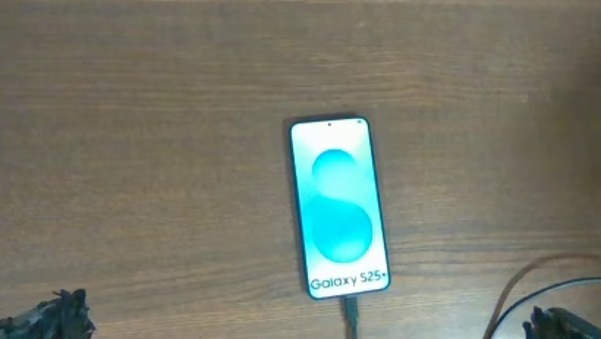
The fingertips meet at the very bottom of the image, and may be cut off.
[request] Could you tell me how far to the left or right the phone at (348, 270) is from the fingers in mm? A rough figure will do. Leave out the unit. Count right as positive.
[reply] +28
[request] What's the along-axis gap between the gripper tips and the phone in mm? A rough figure will do. Leave out the unit.
[reply] 268
